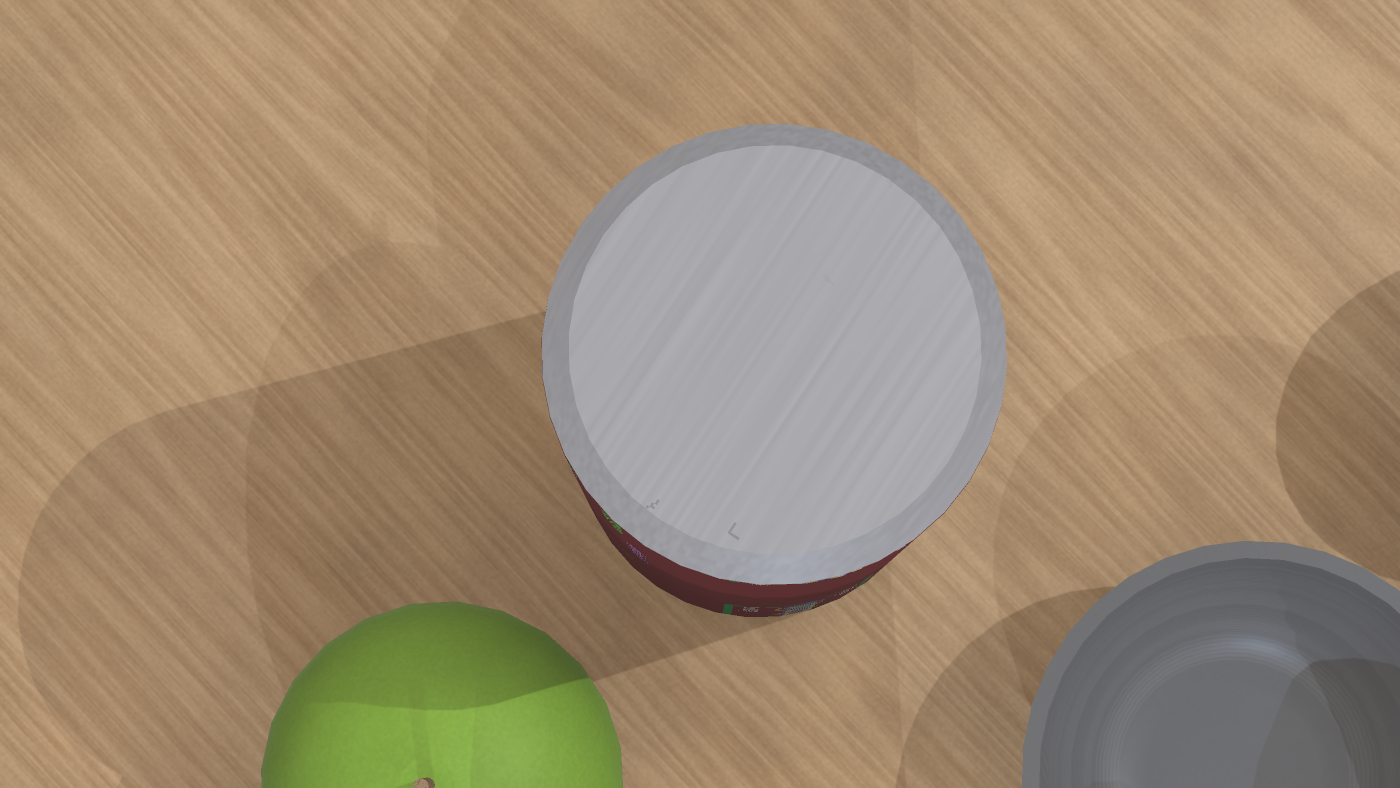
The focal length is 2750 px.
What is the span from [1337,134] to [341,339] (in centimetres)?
18.9

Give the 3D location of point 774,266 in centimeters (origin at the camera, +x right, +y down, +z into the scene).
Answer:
(1.0, -1.8, 38.7)

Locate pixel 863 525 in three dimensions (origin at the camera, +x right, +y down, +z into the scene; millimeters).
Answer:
(23, 18, 383)

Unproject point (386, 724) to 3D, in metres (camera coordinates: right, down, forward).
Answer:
(-0.051, 0.054, 0.446)

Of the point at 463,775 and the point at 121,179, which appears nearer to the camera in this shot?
the point at 463,775

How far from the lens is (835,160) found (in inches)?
15.32

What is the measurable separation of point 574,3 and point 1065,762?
16.7 centimetres

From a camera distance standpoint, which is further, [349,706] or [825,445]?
[349,706]

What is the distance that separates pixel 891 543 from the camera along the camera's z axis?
1.265ft

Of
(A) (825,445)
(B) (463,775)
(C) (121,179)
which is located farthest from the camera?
(C) (121,179)

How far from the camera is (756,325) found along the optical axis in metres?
0.386

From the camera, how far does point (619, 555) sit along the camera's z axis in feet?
1.655

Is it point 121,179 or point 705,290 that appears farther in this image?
point 121,179

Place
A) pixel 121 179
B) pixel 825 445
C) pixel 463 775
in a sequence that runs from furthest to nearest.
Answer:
pixel 121 179
pixel 463 775
pixel 825 445

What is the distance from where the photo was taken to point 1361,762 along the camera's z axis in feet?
1.623

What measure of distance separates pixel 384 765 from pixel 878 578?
0.106 meters

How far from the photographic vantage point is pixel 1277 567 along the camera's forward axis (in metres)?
0.481

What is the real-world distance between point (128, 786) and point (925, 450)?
0.189m

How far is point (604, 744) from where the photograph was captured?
1.512 feet

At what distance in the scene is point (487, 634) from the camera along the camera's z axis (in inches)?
18.04

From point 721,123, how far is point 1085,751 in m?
0.133

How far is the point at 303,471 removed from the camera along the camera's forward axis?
506 millimetres
